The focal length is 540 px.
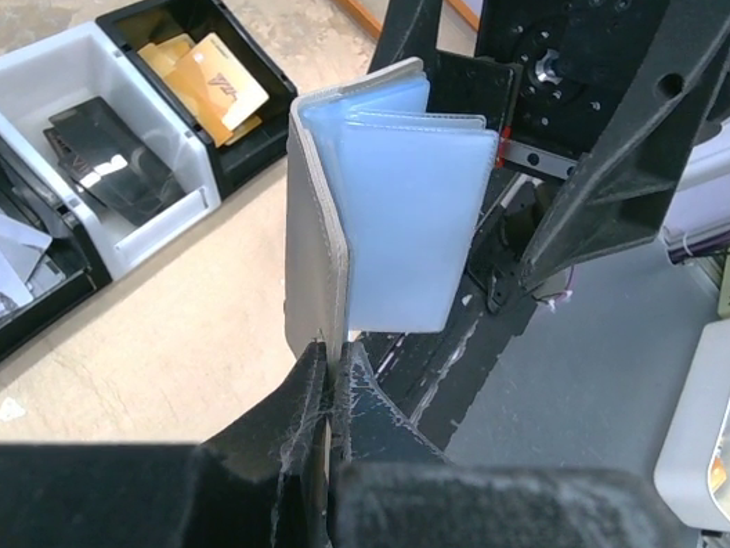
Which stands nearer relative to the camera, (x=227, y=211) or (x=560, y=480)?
(x=560, y=480)

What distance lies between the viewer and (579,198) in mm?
174

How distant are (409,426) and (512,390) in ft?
1.935

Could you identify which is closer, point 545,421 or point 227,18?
point 227,18

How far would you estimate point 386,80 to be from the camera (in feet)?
0.639

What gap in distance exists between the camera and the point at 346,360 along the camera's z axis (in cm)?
12.9

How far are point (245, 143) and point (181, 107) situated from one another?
0.326ft

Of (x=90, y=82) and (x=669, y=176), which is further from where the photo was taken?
(x=90, y=82)

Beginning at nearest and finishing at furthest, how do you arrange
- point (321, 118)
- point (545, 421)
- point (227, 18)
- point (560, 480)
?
point (560, 480), point (321, 118), point (227, 18), point (545, 421)

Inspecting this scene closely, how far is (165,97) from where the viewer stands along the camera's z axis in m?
0.457

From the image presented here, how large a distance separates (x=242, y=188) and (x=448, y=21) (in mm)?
440

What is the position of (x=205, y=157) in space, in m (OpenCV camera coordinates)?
(-0.140, -0.102, 0.468)

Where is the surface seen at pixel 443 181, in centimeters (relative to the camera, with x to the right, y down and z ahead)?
(2.6, -3.0, 17.8)

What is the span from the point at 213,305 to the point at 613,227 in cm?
38.7

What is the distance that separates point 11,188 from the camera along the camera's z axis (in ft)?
1.387

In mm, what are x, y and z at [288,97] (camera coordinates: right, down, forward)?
(-77, -176, 534)

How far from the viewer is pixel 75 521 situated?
31mm

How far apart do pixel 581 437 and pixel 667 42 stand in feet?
1.979

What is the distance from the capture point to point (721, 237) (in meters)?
0.834

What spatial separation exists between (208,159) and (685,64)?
389 millimetres

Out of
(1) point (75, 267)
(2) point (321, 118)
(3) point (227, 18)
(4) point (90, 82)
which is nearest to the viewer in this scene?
(2) point (321, 118)

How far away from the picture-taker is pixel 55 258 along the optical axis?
0.442 m

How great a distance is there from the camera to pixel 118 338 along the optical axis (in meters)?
0.462
